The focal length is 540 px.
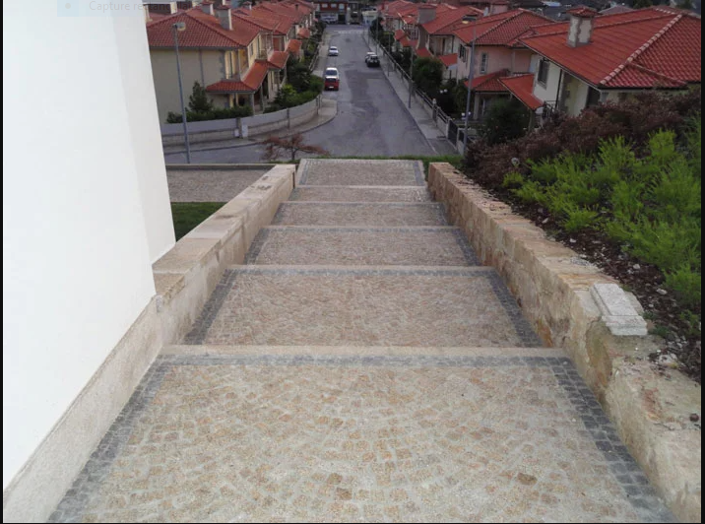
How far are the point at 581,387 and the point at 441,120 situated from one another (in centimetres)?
3607

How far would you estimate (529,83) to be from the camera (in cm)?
3058

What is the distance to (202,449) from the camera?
12.3 feet

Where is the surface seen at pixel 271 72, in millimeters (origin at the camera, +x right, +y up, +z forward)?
(-7437, 17354, 49562)

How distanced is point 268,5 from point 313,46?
33.9 feet

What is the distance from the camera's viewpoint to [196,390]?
4.46 m

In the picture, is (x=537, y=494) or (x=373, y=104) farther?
(x=373, y=104)

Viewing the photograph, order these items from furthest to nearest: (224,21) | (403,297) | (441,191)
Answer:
(224,21) > (441,191) > (403,297)

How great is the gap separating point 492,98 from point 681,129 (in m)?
33.1

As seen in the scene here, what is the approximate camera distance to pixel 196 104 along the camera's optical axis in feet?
120

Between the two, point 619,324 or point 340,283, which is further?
point 340,283

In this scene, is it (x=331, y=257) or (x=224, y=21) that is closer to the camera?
(x=331, y=257)

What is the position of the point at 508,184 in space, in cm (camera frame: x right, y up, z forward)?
(266, 132, 921)

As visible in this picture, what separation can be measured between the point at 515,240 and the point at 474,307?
0.98 m

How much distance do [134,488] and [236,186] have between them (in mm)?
16291

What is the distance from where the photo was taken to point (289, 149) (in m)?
31.2

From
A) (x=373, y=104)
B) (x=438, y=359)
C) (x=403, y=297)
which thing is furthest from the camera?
(x=373, y=104)

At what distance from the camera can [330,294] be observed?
6984 mm

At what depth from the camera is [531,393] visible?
4.43m

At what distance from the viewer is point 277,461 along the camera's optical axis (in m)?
3.65

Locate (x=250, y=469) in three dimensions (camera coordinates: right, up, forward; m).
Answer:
(-0.67, -1.37, 3.57)

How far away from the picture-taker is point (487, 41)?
36719 millimetres

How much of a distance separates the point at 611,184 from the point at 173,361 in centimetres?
553
